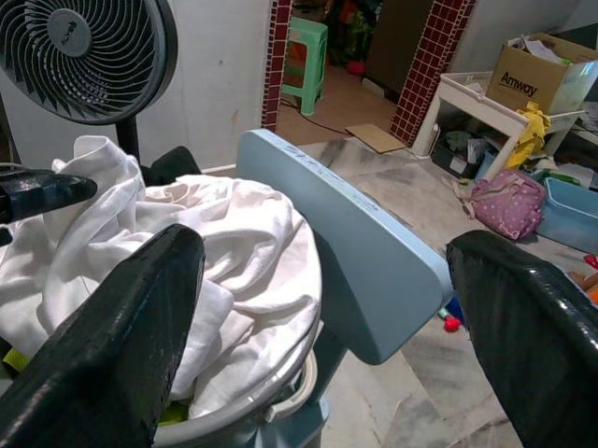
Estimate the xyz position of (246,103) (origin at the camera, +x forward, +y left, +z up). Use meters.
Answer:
(1.339, 0.184, 0.418)

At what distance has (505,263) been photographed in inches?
3.05

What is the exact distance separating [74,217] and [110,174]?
0.158 ft

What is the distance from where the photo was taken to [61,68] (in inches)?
23.19

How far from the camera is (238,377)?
318 millimetres

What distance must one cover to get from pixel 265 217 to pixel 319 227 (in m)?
0.11

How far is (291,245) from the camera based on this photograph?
16.15 inches

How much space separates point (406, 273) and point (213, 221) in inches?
8.12

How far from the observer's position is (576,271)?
1414 millimetres

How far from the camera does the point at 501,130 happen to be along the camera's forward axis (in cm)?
154.1

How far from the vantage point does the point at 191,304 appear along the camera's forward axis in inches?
3.64

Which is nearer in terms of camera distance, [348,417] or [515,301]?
[515,301]

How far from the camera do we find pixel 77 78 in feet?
1.96

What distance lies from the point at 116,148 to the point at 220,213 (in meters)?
0.12

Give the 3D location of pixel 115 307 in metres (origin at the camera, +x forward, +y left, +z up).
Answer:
(0.064, 0.031, -0.015)

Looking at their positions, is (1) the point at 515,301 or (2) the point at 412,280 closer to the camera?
(1) the point at 515,301

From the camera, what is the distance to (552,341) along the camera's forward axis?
2.55 inches

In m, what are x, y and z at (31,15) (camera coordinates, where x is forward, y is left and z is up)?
(0.557, 0.392, 0.303)

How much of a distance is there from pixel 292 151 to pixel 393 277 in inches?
8.81

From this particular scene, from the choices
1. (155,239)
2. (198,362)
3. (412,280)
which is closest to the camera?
(155,239)

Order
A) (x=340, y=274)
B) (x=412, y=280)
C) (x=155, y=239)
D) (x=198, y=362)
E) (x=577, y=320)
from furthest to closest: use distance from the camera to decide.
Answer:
(x=340, y=274)
(x=412, y=280)
(x=198, y=362)
(x=155, y=239)
(x=577, y=320)

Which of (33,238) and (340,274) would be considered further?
(340,274)

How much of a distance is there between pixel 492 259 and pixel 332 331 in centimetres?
46.3
